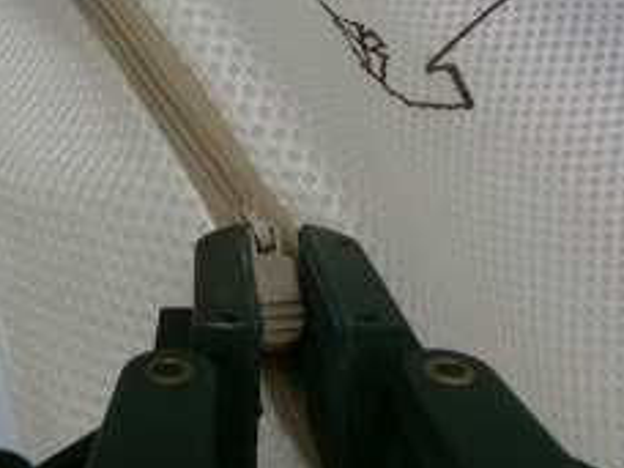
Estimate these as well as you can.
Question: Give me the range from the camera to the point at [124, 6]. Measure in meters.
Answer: 0.121 meters

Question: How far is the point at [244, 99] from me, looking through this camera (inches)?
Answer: 4.3 inches

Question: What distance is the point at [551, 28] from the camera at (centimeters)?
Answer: 18.5 centimeters

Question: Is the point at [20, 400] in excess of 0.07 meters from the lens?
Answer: Yep

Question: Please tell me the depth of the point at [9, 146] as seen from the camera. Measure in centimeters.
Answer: 14.6 centimeters

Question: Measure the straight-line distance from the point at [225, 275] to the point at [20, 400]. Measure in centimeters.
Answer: 7.7 centimeters

